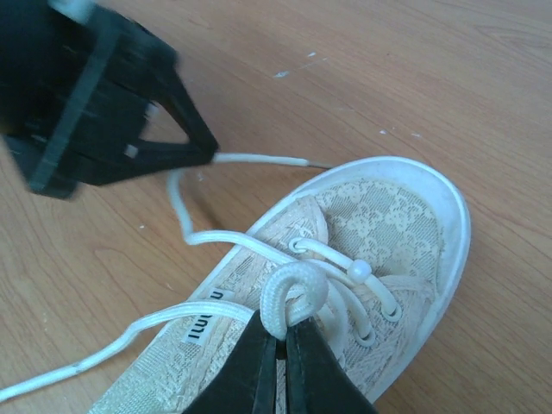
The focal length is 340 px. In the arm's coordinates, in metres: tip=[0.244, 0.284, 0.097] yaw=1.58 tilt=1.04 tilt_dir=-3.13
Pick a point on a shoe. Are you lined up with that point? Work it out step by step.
Shoe: at (376, 230)
Where the gripper would land if lowered vertically: (280, 326)
Error right in the image ≈ 0.045 m
Error up in the image ≈ 0.055 m
Image right, in the arm's axes = (cos(yaw), sin(yaw)) = (cos(1.58), sin(1.58)) = (-0.009, 1.000)
Image up, in the arm's axes = (-sin(yaw), cos(yaw)) = (-1.000, -0.009)
Move = error right × image right + error up × image up = 0.045 × (-0.009, 1.000) + 0.055 × (-1.000, -0.009) = (-0.055, 0.045) m
Goal = tip + move = (0.244, 0.284) + (-0.055, 0.045) = (0.189, 0.329) m
Length of the move = √((-0.055)² + 0.045²) = 0.071 m
Lined up (within 0.02 m)? 0.071 ≥ 0.02, so no
